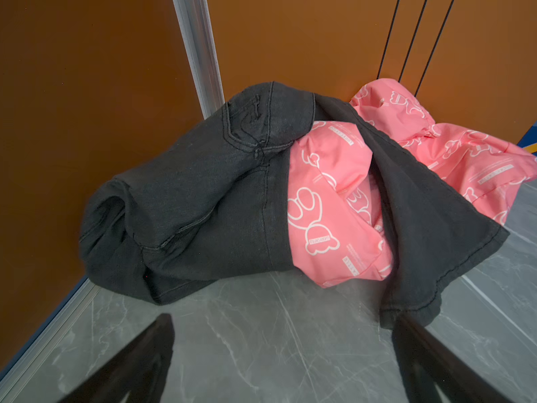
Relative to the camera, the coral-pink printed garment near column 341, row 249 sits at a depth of 8 in.
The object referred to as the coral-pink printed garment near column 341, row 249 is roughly 7 in long.
